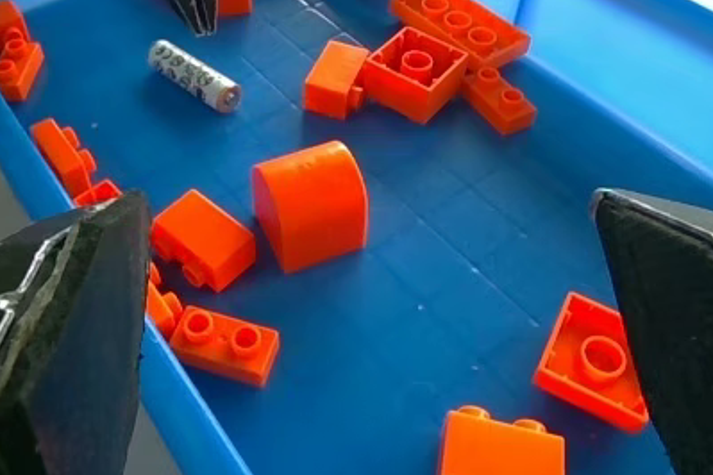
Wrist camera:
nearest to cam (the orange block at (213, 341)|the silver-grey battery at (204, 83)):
orange block
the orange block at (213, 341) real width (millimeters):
16
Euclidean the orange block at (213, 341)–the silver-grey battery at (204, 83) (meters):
0.116
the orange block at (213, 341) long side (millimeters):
31
